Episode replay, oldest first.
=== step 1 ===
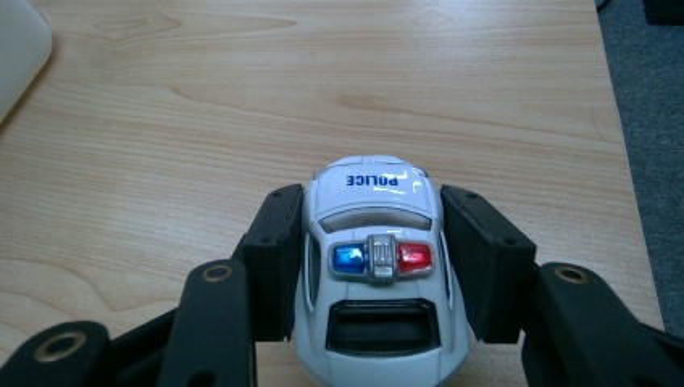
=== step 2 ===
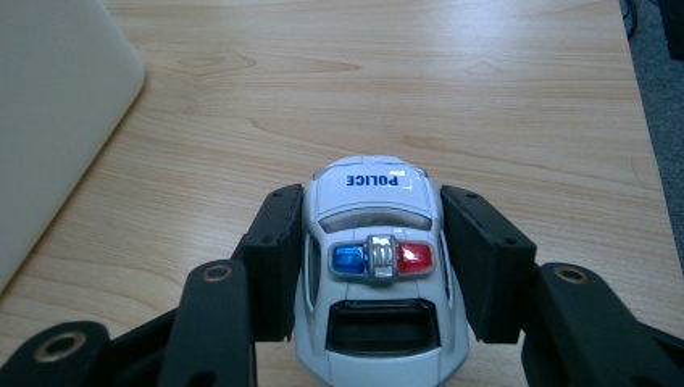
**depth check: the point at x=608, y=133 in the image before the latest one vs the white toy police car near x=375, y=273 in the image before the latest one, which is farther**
the point at x=608, y=133 in the image before the latest one

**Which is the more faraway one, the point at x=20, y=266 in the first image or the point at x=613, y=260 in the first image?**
the point at x=20, y=266 in the first image

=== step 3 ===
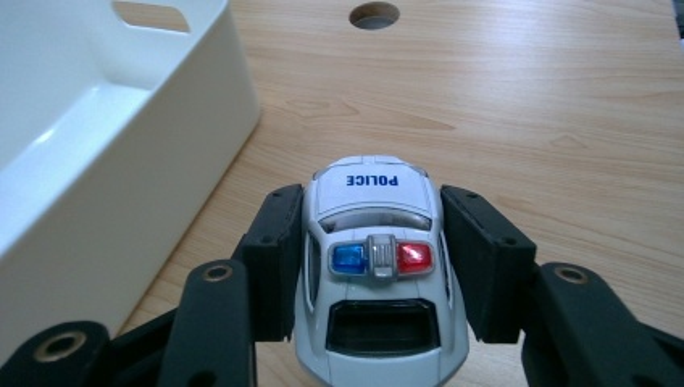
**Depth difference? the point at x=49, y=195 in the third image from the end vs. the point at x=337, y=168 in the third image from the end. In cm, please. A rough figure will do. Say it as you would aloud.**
seven centimetres

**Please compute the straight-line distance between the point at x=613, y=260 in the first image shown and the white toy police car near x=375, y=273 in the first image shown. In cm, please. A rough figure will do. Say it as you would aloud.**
nine centimetres

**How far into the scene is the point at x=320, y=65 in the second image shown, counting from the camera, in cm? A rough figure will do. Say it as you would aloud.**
twenty-three centimetres

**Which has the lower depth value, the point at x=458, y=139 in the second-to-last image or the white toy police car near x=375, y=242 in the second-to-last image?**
the white toy police car near x=375, y=242 in the second-to-last image

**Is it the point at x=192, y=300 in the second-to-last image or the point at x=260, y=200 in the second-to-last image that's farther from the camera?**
the point at x=260, y=200 in the second-to-last image

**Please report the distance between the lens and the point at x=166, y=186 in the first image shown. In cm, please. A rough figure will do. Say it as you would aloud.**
sixteen centimetres

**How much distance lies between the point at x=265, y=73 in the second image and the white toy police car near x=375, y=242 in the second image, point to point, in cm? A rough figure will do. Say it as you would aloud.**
eighteen centimetres

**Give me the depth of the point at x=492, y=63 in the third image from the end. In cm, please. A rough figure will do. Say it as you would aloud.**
sixteen centimetres

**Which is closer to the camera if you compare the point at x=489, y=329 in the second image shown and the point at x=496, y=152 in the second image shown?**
the point at x=489, y=329 in the second image shown

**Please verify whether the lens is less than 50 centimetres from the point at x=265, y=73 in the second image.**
yes

